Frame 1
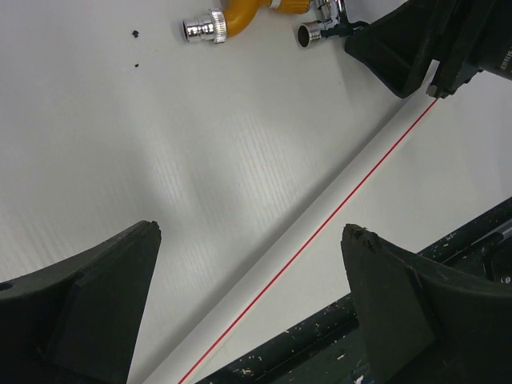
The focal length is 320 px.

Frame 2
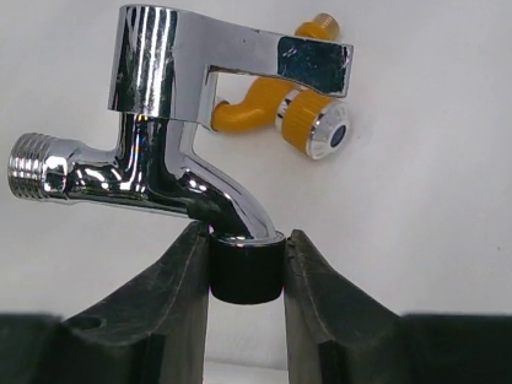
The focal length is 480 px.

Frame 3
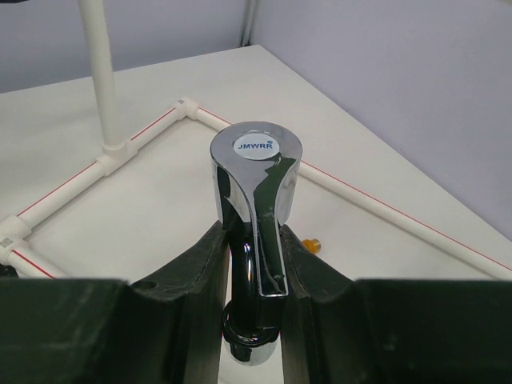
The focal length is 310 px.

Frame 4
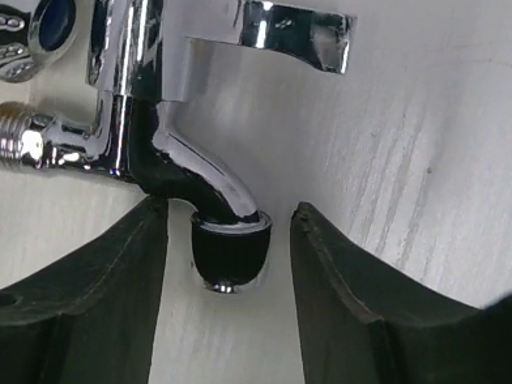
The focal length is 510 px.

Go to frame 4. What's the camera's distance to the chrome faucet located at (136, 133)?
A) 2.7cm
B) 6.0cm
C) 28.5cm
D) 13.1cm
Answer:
D
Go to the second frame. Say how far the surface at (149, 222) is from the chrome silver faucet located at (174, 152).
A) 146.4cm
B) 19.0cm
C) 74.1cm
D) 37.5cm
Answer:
B
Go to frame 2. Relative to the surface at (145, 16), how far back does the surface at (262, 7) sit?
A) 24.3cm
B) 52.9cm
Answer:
A
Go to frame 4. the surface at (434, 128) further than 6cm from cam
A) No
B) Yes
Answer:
B
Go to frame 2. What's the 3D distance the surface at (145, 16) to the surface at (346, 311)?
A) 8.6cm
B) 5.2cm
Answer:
A
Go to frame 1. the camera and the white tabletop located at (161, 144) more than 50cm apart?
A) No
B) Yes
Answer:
A
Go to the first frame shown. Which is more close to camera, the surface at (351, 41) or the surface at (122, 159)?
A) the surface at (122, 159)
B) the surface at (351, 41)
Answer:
A
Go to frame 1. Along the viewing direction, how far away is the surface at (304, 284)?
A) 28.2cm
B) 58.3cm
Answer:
A
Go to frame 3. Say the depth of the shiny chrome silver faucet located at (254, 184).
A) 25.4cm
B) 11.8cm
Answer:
B
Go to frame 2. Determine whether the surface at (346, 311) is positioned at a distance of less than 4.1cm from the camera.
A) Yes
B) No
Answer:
B
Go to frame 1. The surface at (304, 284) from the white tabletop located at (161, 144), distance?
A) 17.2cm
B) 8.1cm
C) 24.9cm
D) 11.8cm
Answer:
A
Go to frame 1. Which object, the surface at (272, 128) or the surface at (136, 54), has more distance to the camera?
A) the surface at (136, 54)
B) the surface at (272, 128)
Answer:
B
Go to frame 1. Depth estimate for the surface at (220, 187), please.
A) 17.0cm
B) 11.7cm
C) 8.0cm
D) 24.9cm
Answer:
D
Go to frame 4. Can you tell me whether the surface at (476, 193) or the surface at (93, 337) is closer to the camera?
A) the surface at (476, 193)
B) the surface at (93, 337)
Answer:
B
